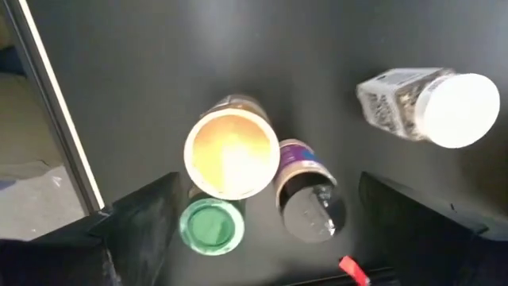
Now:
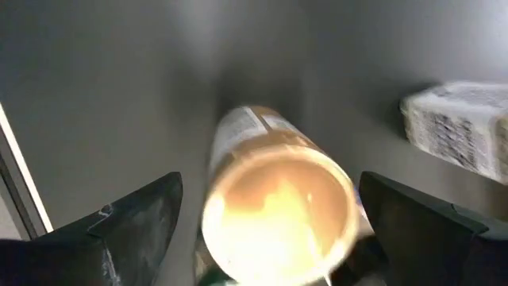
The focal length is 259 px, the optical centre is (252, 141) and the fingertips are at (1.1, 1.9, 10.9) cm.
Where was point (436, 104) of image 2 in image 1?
[371, 86]
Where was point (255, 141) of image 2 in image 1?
[218, 110]
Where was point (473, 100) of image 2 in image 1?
[392, 81]
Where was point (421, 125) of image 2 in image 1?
[366, 104]
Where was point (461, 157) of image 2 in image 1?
[389, 125]
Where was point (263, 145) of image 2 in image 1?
[221, 111]
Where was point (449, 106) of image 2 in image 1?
[376, 86]
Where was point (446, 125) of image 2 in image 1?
[376, 101]
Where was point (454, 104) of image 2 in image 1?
[380, 85]
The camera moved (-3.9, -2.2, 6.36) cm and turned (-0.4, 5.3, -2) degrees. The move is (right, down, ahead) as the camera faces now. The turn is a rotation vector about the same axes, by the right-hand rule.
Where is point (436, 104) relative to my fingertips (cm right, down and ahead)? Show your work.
Same point in image 1: (371, 86)
Lens distortion: small
With the camera's turn undone = (371, 86) rotated by (0.4, -5.3, 2) degrees = (345, 90)
Disparity in x = 345 - 436 = -91 px
Pixels from centre = 345 - 252 = 93 px
Depth = (focal length * move right - pixels from centre * move ahead) / disparity = (259 * (-3.9) - 93 * 6.36) / (-91) = (-1010.1 - 591.48) / (-91) = -1601.58 / (-91) = 17.6 cm
Right of the camera ≈ 12.7 cm
Down from the camera ≈ -2.5 cm
From the fingertips = (right, down, depth) - fingertips = (12.7, -2.5, 17.6) - (1.1, 1.9, 10.9) = (11.6, -4.4, 6.7) cm
Between the fingers? no
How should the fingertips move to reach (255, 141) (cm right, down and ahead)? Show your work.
Same point in image 1: (218, 110)
Lens distortion: small
With the camera's turn undone = (218, 110) rotated by (0.4, -5.3, 2) degrees = (194, 106)
Disparity in x = 194 - 255 = -61 px
Pixels from centre = 194 - 252 = -58 px
Depth = (focal length * move right - pixels from centre * move ahead) / disparity = (259 * (-3.9) - (-58) * 6.36) / (-61) = (-1010.1 - (-368.88)) / (-61) = -641.22 / (-61) = 10.5 cm
Right of the camera = (x - centre x) * depth / focal length = (255 - 252) * 10.5 / 259 = 0.1 cm
Down from the camera = (y - centre y) * depth / focal length = (141 - 141) * 10.5 / 259 = 0.0 cm
From the fingertips = (right, down, depth) - fingertips = (0.1, 0.0, 10.5) - (1.1, 1.9, 10.9) = (-1.0, -1.9, -0.4) cm
Between the fingers? no
